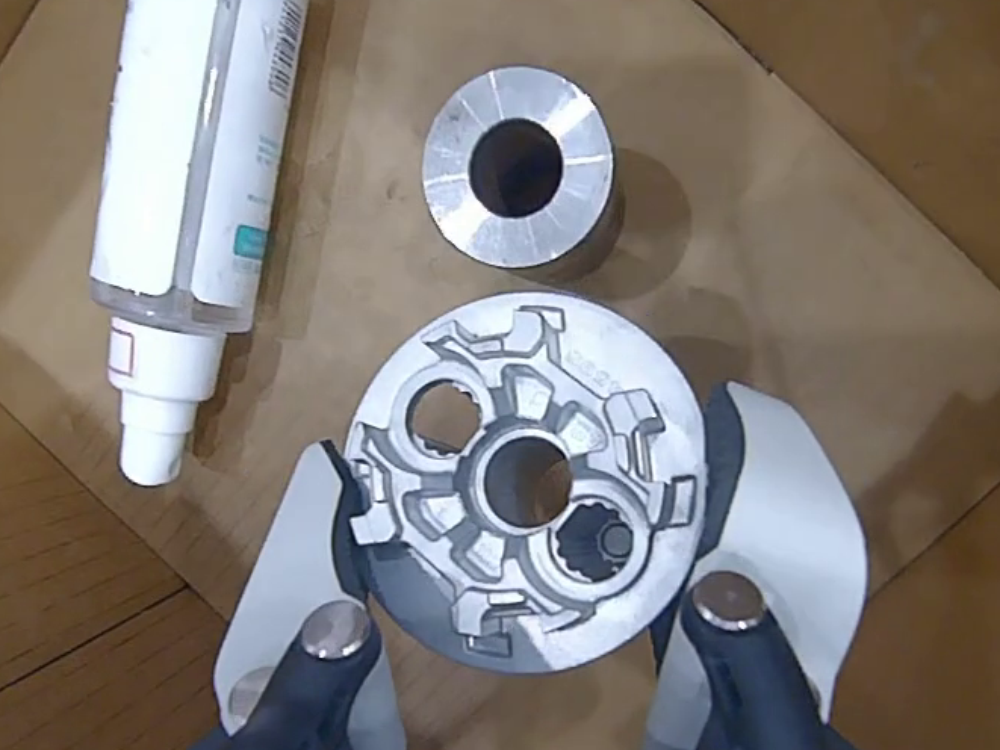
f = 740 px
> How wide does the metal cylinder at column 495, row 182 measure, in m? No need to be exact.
approx. 0.04 meters
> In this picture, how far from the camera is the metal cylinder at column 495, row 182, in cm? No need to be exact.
approx. 16 centimeters
